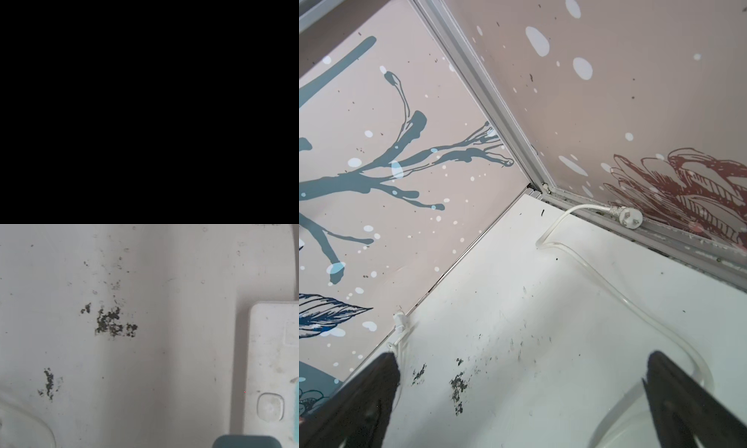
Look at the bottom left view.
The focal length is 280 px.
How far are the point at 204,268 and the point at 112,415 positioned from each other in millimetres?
144

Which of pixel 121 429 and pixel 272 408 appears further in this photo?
pixel 121 429

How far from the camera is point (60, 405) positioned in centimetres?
31.6

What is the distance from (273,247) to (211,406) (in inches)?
4.77

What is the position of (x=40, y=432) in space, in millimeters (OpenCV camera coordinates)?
(-96, 86, 331)

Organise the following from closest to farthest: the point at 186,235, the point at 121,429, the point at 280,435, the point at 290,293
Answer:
the point at 280,435, the point at 290,293, the point at 186,235, the point at 121,429

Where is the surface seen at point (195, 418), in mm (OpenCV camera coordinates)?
(36, 60, 225)

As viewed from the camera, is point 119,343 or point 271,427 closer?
point 271,427

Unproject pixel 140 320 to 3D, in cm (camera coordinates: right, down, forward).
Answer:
(-0.5, -1.3, 26.3)

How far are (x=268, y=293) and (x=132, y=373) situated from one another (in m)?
0.133

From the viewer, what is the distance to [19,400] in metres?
0.353

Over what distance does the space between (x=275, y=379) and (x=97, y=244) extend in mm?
212

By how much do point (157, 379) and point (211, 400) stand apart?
0.051 meters

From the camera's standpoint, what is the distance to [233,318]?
0.682 feet

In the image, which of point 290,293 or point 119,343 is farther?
point 119,343

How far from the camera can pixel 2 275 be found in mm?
384

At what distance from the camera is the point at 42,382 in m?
0.334

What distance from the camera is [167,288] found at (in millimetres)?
247

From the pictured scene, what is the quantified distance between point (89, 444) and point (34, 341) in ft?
0.382

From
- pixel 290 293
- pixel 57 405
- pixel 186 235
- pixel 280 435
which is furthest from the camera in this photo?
pixel 57 405

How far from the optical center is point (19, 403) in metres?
0.353

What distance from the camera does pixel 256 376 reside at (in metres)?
0.165

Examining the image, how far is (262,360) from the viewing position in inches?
6.43
